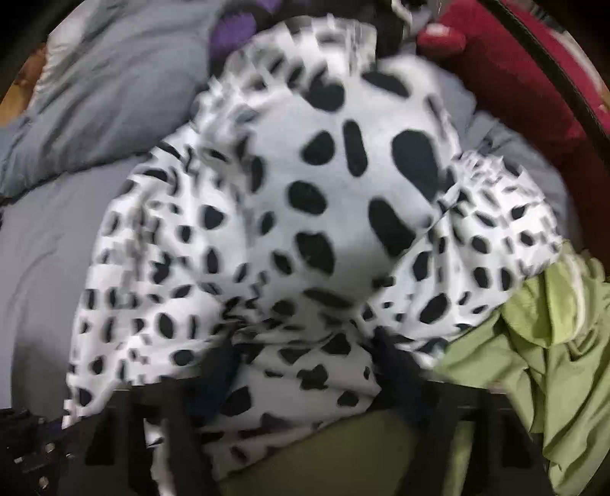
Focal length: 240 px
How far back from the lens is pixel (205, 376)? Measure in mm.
Approximately 70 mm.
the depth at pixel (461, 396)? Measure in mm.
58 mm.
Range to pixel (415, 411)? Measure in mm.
About 64 mm.
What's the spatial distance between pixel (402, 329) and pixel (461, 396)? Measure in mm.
The distance is about 52 mm.
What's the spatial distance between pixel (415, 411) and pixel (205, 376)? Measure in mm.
approx 75 mm
